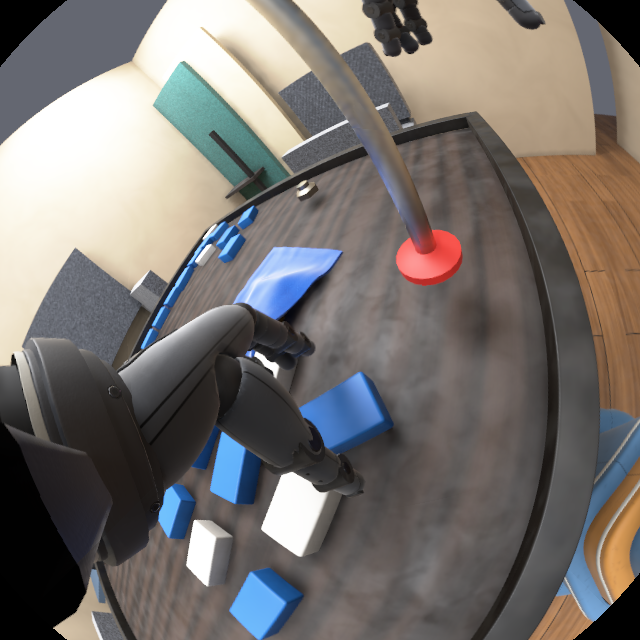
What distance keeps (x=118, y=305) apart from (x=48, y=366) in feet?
5.530

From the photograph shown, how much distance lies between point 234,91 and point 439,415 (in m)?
2.165

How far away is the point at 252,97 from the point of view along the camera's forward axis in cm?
122.5

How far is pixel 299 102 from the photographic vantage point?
1.098 m

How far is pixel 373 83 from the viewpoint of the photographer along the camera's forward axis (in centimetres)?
88.5

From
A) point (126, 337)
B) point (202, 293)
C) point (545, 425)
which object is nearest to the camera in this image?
point (545, 425)

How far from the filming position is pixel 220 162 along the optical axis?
5.819 feet

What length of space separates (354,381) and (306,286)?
6.62 inches

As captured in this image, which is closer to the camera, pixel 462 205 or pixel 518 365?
pixel 518 365

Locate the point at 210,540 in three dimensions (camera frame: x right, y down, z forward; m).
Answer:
(-0.120, 0.241, 0.172)

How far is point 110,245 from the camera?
1198 millimetres

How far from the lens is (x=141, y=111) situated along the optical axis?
1.147 metres

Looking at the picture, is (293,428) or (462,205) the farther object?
(462,205)

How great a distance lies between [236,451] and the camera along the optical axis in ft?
0.738

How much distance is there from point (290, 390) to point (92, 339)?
155.4 centimetres

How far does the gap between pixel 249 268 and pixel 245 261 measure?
51 millimetres

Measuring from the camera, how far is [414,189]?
133 millimetres

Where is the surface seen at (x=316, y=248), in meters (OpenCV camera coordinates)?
(-0.006, -0.119, 0.399)

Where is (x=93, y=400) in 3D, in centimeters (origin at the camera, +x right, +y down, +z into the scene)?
(-4.6, 1.6, 3.3)

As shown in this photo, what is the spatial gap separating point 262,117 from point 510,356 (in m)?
2.066

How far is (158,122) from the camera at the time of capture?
4.281 ft

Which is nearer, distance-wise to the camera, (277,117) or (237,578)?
(237,578)

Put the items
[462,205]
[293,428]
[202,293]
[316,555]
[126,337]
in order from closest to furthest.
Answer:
[293,428]
[316,555]
[462,205]
[202,293]
[126,337]
